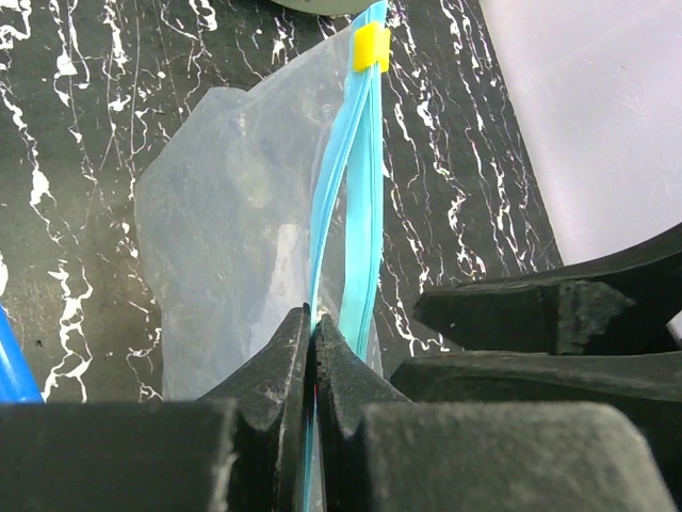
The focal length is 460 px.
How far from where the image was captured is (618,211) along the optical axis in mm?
736

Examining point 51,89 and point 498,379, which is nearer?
point 498,379

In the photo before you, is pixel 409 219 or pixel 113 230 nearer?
pixel 113 230

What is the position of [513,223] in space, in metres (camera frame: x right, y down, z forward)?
(0.259, -0.049, 0.708)

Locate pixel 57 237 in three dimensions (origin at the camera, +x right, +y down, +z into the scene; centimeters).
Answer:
(-21.4, -1.4, 33.5)

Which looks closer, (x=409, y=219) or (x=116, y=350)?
(x=116, y=350)

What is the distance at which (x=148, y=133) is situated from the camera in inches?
15.61

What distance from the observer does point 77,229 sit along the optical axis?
0.345m

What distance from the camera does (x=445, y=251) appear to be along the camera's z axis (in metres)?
0.601

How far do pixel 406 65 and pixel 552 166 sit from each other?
0.333 m

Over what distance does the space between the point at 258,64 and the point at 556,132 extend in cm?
54.3

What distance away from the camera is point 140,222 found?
1.225 feet

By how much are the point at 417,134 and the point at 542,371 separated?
0.527 m

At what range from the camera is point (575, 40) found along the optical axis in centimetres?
74.9

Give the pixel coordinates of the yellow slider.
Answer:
[370, 45]

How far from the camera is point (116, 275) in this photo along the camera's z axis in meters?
0.354

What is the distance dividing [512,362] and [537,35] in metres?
0.820

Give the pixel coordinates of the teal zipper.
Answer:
(352, 160)

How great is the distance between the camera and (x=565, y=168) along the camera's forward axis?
30.95 inches
